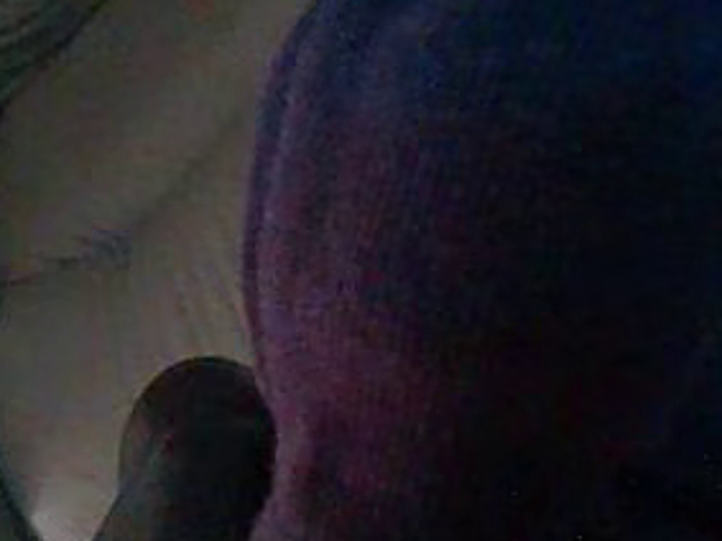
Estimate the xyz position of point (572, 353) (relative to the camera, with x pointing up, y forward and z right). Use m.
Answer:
(-0.004, 0.052, 0.010)

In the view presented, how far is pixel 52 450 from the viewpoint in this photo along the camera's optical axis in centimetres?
68.0

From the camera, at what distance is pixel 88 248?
2.499 feet

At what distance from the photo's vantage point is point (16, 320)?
2.470ft

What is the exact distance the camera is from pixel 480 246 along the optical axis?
0.052 metres

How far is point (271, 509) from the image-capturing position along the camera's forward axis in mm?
57

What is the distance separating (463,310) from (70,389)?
66.4cm

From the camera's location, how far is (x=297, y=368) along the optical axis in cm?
5.6

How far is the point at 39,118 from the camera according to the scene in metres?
0.882

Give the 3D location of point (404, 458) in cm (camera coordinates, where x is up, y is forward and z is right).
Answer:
(-1.0, 5.3, 0.2)

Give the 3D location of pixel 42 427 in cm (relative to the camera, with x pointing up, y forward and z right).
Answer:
(-10.8, 68.6, -22.0)

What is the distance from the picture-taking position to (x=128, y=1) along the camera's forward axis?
2.793 ft

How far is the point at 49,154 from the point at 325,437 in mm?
828

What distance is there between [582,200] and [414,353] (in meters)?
0.011

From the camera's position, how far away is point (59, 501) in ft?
2.244

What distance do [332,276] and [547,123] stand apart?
1.3 centimetres
